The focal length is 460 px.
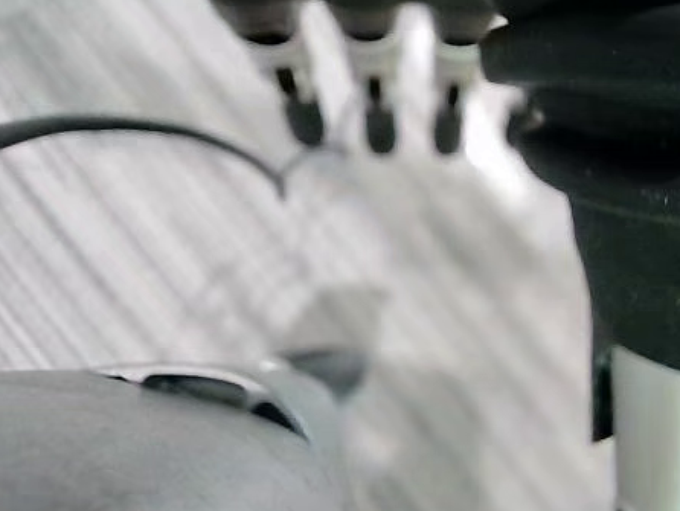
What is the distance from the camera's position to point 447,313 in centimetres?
62.2

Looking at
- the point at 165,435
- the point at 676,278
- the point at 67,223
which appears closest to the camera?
the point at 676,278

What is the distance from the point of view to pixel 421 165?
2.152 feet

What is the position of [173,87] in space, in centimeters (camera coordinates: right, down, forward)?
(-21.0, -21.5, 60.9)

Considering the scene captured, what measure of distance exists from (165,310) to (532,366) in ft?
1.59

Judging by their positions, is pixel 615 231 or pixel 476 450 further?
pixel 476 450

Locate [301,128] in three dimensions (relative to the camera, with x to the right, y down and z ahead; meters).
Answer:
(-0.016, -0.054, 0.195)

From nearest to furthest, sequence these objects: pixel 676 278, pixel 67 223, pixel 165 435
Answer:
1. pixel 676 278
2. pixel 165 435
3. pixel 67 223

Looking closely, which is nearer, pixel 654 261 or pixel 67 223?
pixel 654 261

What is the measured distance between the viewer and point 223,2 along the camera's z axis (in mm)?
103

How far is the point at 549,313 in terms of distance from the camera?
2.135 feet

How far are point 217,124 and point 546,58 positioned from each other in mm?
601

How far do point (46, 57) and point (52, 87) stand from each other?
0.04 meters

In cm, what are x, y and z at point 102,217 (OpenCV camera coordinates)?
(-26.8, -4.5, 56.3)

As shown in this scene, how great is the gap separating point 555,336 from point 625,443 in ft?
2.07

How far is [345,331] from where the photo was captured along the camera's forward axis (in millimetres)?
591

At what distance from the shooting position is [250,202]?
59.9 cm

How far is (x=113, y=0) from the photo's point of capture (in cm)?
61.6

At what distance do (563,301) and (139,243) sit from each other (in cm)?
57.9

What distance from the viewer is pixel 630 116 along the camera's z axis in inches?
2.18

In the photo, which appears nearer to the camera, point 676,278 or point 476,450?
point 676,278

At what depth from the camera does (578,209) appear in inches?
2.82

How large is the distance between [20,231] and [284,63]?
508 mm
